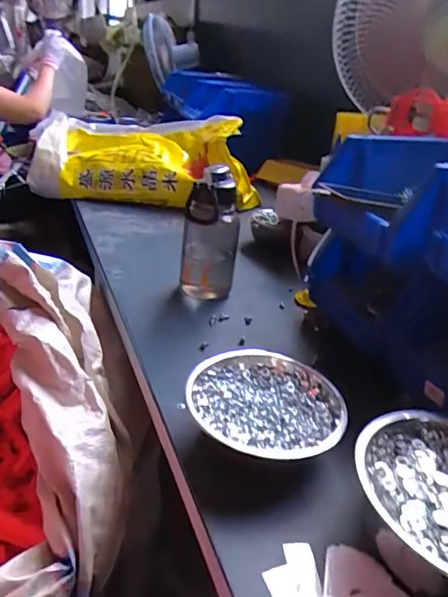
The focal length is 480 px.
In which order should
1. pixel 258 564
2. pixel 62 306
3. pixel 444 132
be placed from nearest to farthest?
pixel 258 564
pixel 62 306
pixel 444 132

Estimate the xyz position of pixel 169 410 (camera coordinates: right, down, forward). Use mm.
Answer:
(-64, 132, 561)

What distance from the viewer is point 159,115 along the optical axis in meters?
2.131

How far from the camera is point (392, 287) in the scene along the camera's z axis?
64.9 centimetres

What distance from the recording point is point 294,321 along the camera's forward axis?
77.3cm

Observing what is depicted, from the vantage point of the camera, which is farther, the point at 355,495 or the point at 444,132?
the point at 444,132

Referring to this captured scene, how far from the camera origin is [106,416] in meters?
0.621

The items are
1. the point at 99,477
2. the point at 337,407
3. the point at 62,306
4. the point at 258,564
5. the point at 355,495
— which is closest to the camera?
the point at 258,564

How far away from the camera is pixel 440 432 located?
1.560 ft

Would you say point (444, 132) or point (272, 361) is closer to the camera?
point (272, 361)

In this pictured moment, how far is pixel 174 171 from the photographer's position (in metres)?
1.221

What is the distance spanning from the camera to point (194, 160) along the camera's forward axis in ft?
4.293

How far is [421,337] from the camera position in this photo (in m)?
0.632

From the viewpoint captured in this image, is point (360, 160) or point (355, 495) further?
point (360, 160)

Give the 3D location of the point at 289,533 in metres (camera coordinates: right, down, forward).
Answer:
(0.060, 0.214, 0.433)

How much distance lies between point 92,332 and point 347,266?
0.414 m

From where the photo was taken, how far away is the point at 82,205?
3.991 feet

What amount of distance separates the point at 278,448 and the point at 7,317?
42.1cm

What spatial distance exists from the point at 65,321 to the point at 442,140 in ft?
2.175

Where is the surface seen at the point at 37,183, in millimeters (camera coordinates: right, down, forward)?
(-481, -296, 1222)

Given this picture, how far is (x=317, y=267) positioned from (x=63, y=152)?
2.626 feet

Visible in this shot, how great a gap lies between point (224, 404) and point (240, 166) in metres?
0.909

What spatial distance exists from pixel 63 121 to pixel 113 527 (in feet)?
3.572
